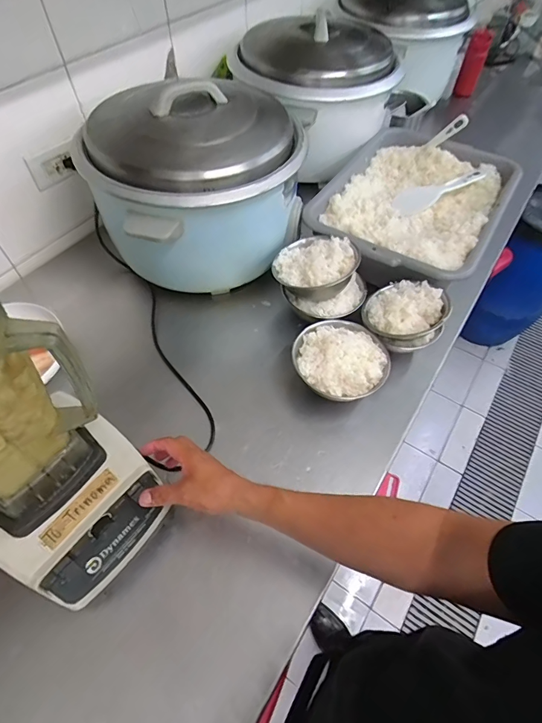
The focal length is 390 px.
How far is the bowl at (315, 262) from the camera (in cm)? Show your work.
Edge pixels: (271, 264), (359, 264)
True span: about 17.8 cm
Span in pixels = 359 - 271 = 88 px
Distance = focal length * true span / span in pixels = 390 * 17.8 / 88 = 78.9 cm
